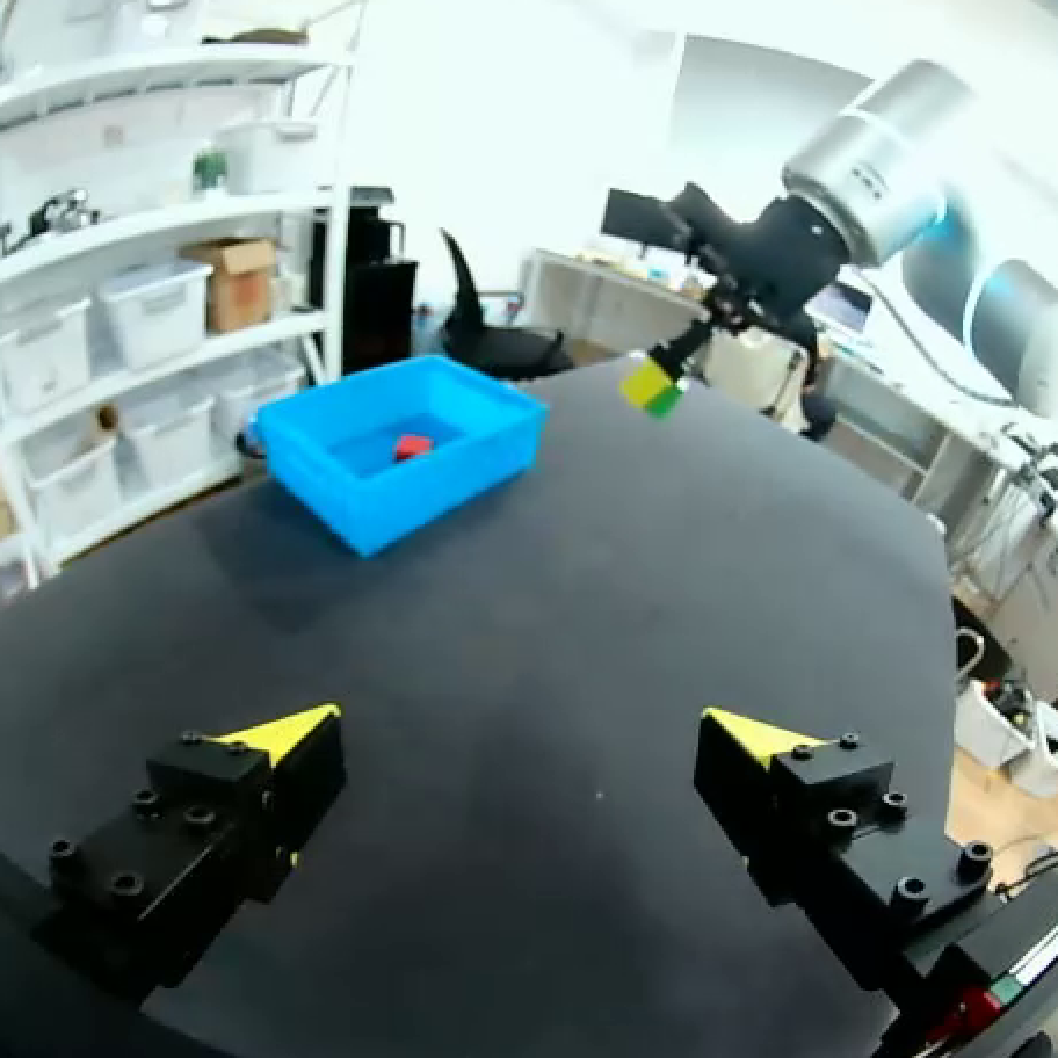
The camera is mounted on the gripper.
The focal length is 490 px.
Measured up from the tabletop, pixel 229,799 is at nineteen centimetres.
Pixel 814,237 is thirty centimetres above the tabletop.
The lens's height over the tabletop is twenty-six centimetres.
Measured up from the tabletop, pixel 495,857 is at zero centimetres.
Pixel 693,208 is twenty-nine centimetres above the tabletop.
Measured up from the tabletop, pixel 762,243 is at twenty-eight centimetres.
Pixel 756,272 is twenty-six centimetres above the tabletop.
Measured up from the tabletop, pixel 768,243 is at twenty-eight centimetres.
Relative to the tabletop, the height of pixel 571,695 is zero centimetres.
